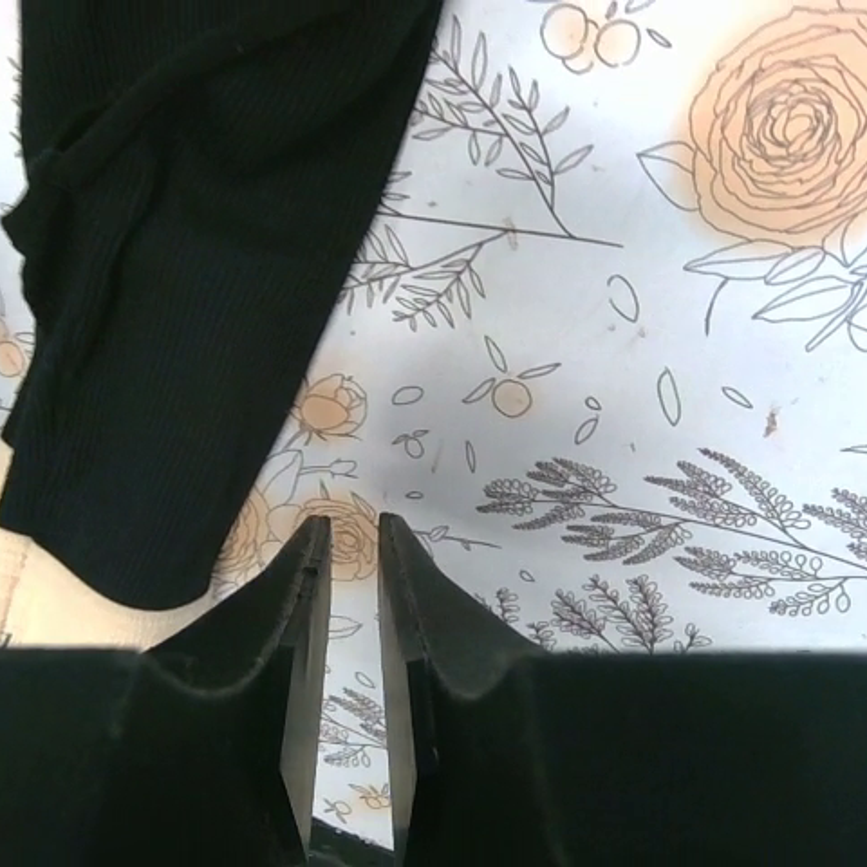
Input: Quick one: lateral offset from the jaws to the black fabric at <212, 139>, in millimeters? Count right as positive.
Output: -30
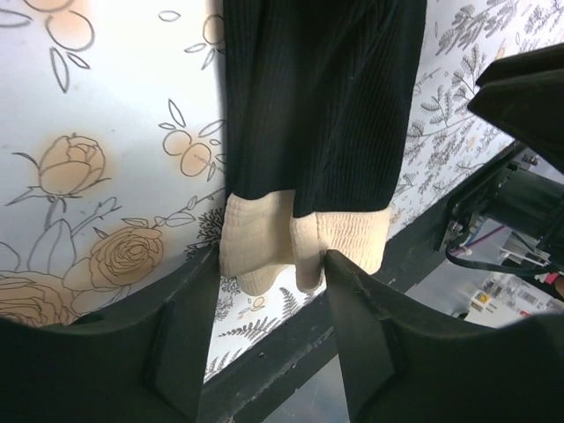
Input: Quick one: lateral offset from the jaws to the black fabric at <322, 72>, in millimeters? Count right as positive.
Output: +17
